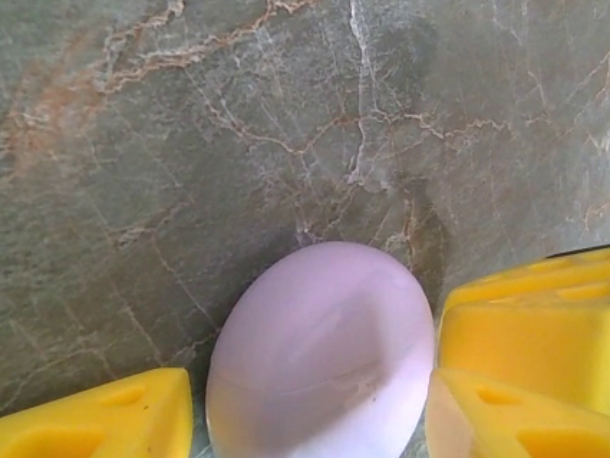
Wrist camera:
Looking through the camera, point x=20, y=155 is about 0.073 m away.
Looking at the lilac case at x=322, y=378 and point x=457, y=48, the one further back is point x=457, y=48.
Point x=72, y=118 lies at roughly 0.077 m from the camera.
Out of point x=233, y=98 and point x=540, y=152, the one further from the camera is point x=540, y=152.
Along the camera's viewing axis, point x=531, y=175 is 0.174 m out.
